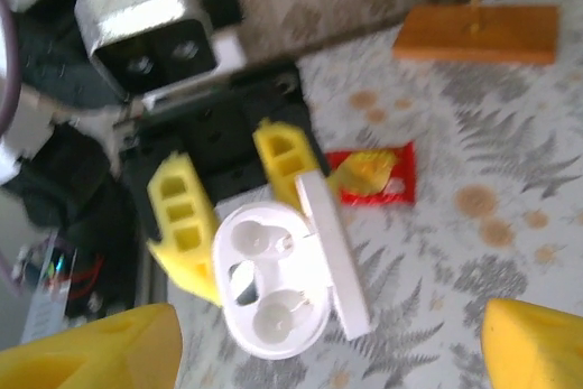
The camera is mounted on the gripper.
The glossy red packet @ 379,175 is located 37.5 cm from the end effector's fingertips.
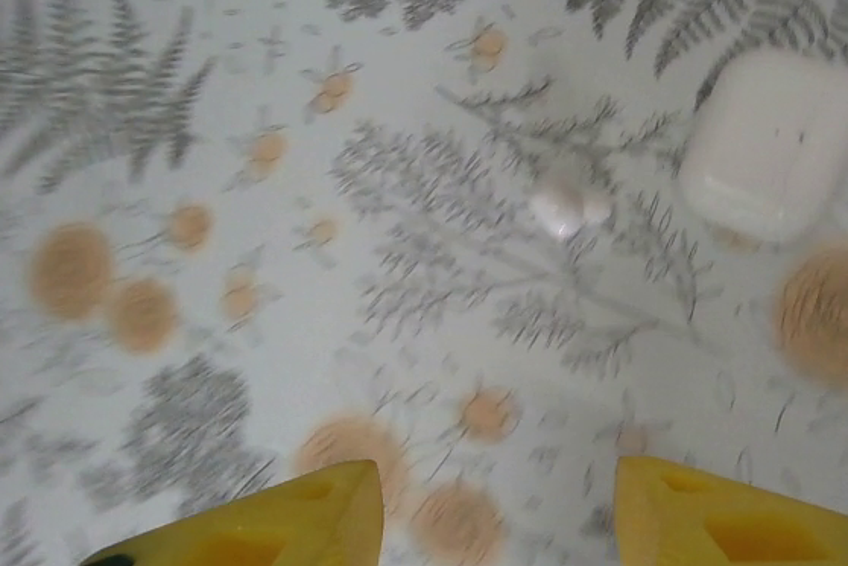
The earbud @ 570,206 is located 12.8 cm from the end effector's fingertips.
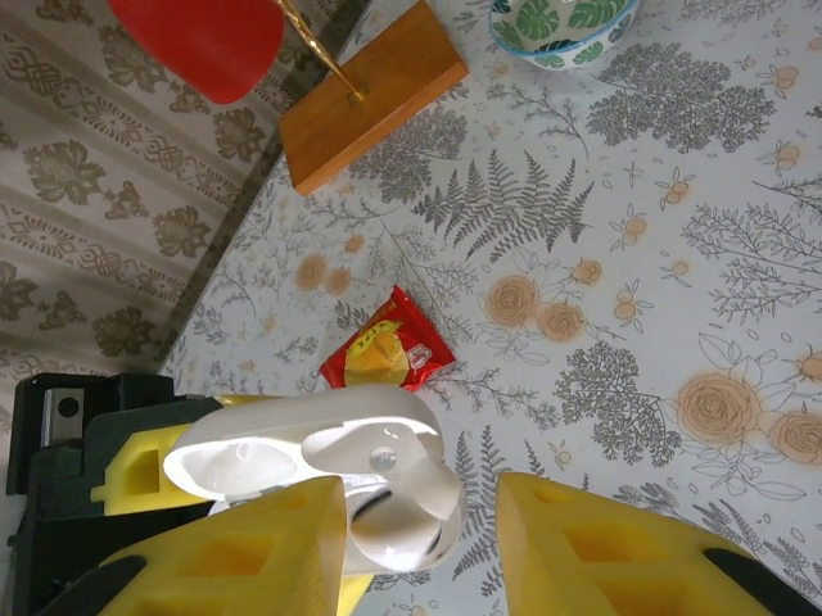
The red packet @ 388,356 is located 30.2 cm from the end effector's fingertips.
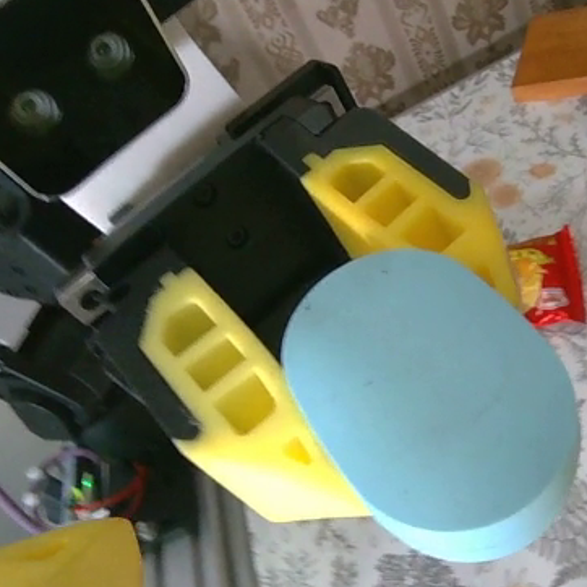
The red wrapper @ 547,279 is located 36.2 cm from the end effector's fingertips.
